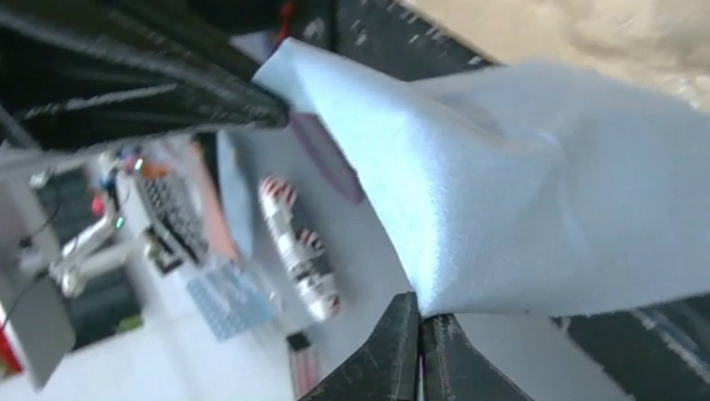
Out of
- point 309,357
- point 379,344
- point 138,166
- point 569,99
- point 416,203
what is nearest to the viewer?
point 379,344

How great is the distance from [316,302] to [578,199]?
1.572 feet

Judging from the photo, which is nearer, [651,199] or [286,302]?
[651,199]

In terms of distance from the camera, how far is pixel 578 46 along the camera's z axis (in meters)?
0.248

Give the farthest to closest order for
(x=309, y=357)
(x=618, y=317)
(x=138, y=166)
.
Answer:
(x=138, y=166) → (x=309, y=357) → (x=618, y=317)

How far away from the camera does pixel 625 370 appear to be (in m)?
0.272

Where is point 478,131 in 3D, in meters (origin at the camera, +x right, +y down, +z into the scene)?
(0.030, -0.017, 0.142)

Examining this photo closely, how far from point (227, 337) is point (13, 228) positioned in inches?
73.78

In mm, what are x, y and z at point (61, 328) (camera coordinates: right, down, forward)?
(-594, 264, 1277)

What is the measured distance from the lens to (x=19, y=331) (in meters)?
1.136

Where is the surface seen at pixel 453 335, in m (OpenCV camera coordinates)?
(0.018, 0.025, 0.107)

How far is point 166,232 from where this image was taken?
1480 millimetres

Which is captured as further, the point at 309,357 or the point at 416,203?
the point at 309,357

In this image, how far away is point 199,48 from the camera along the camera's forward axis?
0.185 m

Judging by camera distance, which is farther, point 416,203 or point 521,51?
point 521,51

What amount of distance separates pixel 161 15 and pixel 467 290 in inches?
4.70

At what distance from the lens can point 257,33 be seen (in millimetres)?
512

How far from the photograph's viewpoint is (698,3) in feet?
0.635

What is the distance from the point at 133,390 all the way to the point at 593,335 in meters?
2.829

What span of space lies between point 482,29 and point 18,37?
204mm

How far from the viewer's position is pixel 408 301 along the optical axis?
0.130 meters

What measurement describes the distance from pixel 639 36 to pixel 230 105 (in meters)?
0.153

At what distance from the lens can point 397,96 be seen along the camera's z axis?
0.155 m
